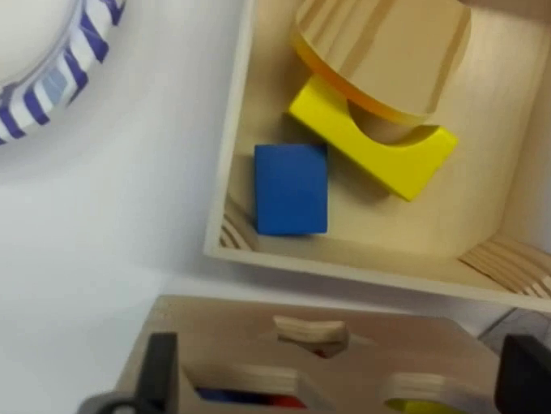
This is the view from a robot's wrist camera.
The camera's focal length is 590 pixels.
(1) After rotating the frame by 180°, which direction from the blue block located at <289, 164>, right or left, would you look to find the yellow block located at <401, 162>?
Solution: left
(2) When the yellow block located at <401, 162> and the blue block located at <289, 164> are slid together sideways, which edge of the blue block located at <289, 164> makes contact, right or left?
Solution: right
